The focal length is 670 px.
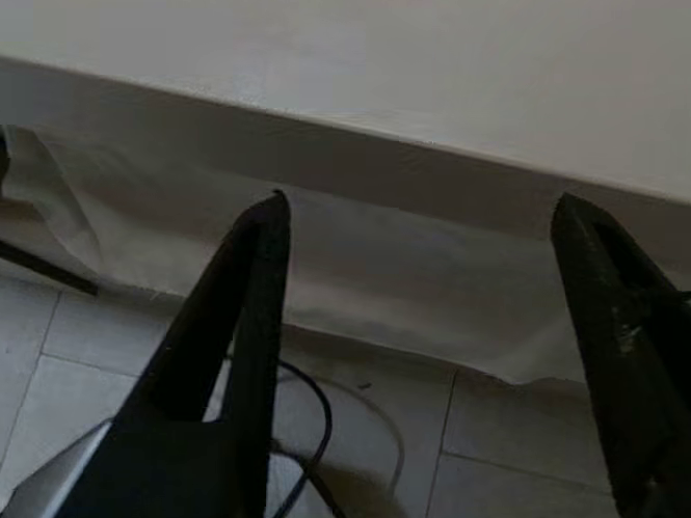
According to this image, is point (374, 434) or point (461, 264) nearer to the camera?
point (461, 264)

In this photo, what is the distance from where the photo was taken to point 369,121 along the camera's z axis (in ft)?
0.636

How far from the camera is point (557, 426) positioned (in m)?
1.024

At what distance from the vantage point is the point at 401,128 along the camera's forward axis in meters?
0.193

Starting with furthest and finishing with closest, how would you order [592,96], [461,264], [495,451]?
[495,451], [461,264], [592,96]

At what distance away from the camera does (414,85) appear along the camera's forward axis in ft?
0.642

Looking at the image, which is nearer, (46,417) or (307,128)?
(307,128)

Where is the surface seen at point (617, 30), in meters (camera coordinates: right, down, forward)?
(0.080, -0.067, 0.197)

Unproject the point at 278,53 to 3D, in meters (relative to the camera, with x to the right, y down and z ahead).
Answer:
(-0.019, -0.061, 0.201)

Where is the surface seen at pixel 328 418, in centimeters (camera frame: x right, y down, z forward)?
(-2.5, 24.6, 105.1)

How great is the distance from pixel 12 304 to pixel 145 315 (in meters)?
0.221

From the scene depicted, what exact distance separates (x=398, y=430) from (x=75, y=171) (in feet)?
2.035

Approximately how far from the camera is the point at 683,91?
0.191 metres

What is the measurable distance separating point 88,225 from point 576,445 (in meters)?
0.753

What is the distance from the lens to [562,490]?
100.2cm

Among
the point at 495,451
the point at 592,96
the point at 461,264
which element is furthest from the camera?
the point at 495,451

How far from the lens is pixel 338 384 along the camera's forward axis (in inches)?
41.82

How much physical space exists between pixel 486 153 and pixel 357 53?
0.048 meters

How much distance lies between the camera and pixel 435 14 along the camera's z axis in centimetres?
20.1

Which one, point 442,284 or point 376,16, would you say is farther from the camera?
point 442,284

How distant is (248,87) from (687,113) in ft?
0.413

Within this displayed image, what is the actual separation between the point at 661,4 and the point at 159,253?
577mm

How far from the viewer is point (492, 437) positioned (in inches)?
40.62
